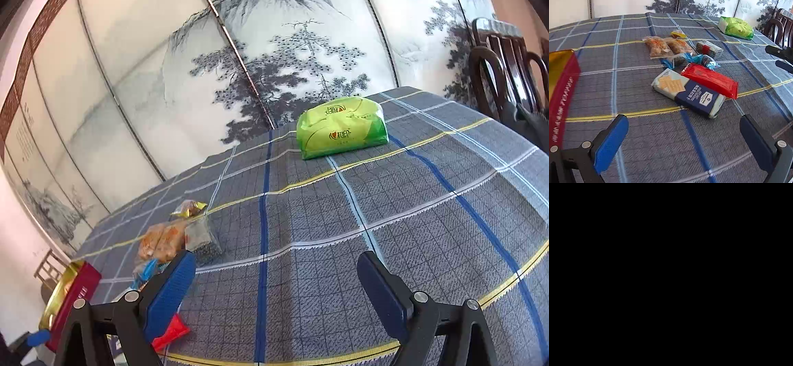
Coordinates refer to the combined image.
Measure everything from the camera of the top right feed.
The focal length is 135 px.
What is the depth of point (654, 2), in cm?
64.8
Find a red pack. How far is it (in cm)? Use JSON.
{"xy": [709, 80], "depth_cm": 24.1}
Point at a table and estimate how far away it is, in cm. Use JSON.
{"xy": [663, 147], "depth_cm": 15.8}
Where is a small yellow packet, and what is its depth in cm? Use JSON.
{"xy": [678, 34], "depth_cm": 36.0}
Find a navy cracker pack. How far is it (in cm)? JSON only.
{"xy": [688, 95], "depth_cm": 21.3}
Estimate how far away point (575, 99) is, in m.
0.176
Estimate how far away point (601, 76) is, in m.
0.229
